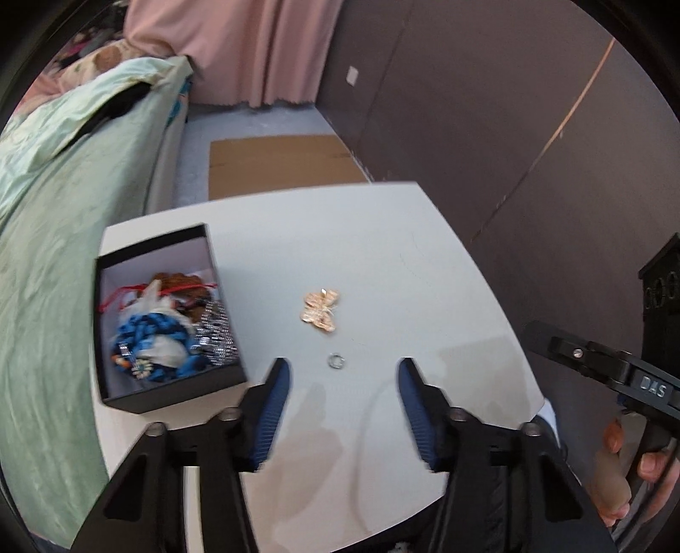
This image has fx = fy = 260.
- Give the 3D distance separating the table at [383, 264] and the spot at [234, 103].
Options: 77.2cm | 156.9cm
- 156.9cm
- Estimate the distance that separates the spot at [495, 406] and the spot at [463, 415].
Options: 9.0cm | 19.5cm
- 19.5cm
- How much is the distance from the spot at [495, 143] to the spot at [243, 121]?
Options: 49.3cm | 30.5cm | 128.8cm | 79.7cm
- 128.8cm
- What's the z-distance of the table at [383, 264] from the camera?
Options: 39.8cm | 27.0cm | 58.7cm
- 27.0cm
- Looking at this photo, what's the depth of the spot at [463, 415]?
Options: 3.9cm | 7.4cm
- 7.4cm
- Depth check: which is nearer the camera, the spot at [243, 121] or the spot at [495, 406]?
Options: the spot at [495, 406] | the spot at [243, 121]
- the spot at [495, 406]
